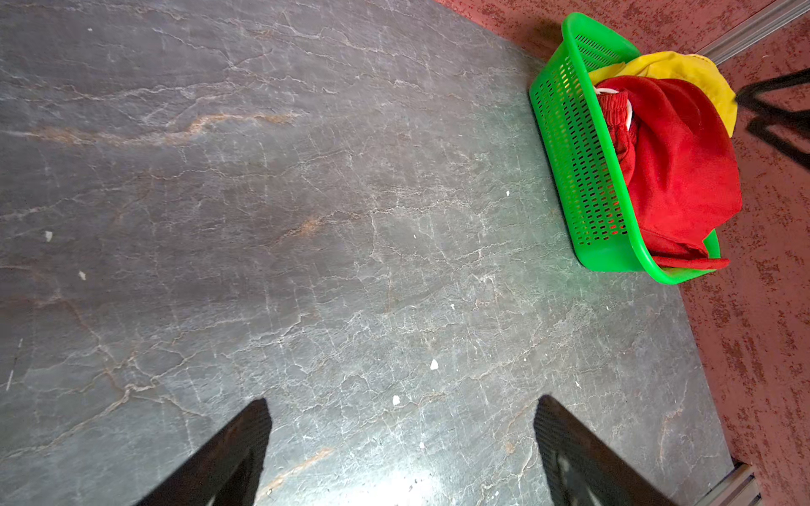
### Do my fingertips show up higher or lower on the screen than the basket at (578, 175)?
Lower.

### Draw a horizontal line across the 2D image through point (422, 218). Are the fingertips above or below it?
Below.

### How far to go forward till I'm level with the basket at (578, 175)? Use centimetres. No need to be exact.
35 cm.

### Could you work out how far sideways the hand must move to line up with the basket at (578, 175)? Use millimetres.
259 mm to the right.

